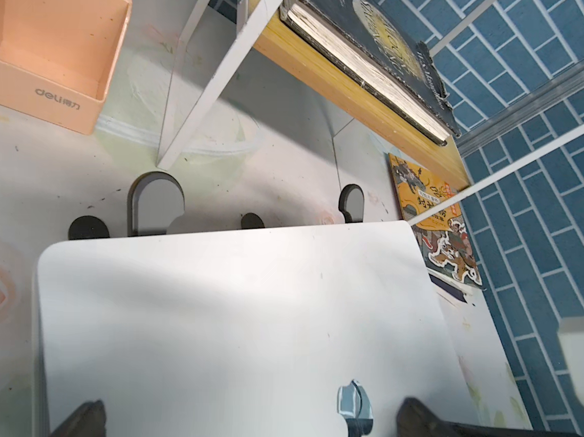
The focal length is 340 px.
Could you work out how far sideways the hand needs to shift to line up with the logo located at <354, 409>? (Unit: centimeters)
Estimate: 6.2 cm to the right.
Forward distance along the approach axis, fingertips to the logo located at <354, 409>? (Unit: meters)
Approx. 0.069 m.
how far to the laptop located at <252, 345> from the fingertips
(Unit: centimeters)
Looks like 8.5 cm.
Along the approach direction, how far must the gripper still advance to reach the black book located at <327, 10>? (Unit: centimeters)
The black book located at <327, 10> is 23.0 cm ahead.
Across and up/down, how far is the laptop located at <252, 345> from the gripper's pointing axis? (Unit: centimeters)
The in-plane displacement from the gripper axis to the laptop located at <252, 345> amounts to 0.1 cm to the right and 5.2 cm down.
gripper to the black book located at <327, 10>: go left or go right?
The black book located at <327, 10>? right.
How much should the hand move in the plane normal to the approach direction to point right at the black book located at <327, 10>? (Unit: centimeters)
To line the gripper up with the black book located at <327, 10> in its own frame, it should move 5.8 cm to the right and 9.6 cm up.
